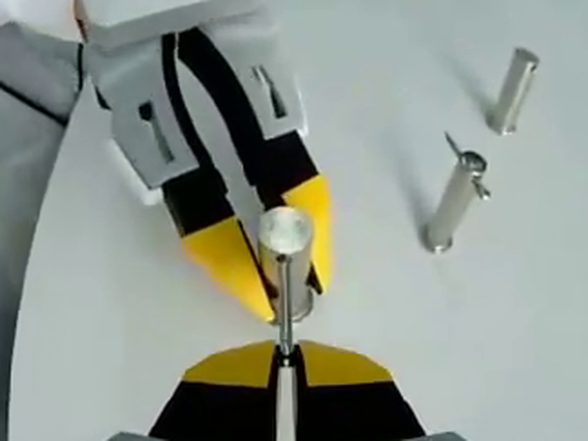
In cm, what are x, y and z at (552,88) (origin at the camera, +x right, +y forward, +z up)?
(25.4, 29.7, 11.8)

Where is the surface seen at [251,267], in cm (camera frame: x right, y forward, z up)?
(-1.6, 14.5, -1.8)

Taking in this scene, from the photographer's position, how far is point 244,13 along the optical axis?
0.15 metres

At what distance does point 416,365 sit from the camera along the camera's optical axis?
0.16m

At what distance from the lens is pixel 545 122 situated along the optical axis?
26.6 cm

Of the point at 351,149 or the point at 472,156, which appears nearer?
the point at 472,156

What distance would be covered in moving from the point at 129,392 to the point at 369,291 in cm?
12.3

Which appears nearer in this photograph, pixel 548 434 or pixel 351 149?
pixel 548 434

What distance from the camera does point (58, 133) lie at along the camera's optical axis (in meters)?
0.27

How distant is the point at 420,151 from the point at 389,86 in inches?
2.94

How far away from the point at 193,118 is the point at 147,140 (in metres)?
0.14

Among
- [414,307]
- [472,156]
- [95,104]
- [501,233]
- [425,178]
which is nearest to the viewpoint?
[472,156]

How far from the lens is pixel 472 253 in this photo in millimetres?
198

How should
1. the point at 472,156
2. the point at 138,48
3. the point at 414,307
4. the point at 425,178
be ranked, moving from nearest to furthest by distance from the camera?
1. the point at 138,48
2. the point at 472,156
3. the point at 414,307
4. the point at 425,178

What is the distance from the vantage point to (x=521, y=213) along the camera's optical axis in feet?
0.70

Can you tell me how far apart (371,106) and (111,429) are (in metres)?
0.26

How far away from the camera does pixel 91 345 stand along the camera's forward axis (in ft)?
0.54

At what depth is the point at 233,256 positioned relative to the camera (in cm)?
14.3

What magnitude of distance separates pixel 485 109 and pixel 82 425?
13.15 inches

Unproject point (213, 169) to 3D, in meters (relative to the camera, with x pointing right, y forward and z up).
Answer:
(-0.031, 0.145, 0.019)

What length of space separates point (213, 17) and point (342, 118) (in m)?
0.14

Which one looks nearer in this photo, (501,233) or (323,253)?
(323,253)

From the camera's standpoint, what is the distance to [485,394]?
15.3 centimetres
